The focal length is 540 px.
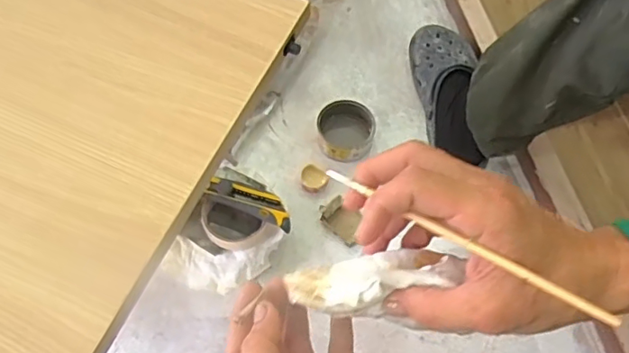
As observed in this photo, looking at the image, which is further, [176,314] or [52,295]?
[176,314]

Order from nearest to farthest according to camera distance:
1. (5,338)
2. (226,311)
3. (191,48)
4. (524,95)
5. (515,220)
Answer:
(515,220), (5,338), (191,48), (524,95), (226,311)

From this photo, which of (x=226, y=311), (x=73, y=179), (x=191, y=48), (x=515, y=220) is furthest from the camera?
(x=226, y=311)

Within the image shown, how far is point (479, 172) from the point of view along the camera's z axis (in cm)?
29.5

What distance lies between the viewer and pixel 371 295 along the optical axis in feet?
0.987

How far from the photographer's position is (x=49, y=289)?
362 mm

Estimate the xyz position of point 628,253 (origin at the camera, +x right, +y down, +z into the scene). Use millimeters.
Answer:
(163, 40, 282)

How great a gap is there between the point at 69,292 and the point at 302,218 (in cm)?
43.2

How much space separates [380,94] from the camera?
0.872 m

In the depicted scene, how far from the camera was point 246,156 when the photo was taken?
2.684 feet

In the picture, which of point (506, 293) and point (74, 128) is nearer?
point (506, 293)

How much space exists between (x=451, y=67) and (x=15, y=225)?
604 mm

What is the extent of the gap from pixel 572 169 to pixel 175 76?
110.1 centimetres

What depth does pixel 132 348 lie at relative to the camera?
0.695m

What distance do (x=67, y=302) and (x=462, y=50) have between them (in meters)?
0.688

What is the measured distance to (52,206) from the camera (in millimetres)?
391

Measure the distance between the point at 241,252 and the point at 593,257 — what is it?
473 millimetres

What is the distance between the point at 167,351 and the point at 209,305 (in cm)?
7.6

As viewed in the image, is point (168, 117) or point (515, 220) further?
point (168, 117)

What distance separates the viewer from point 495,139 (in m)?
0.675

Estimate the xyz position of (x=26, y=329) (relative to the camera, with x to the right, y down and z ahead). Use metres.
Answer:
(-0.187, 0.099, 0.351)

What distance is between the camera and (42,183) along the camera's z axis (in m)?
0.401

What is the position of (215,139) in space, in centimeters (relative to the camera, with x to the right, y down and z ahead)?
(-7.6, -2.9, 41.6)
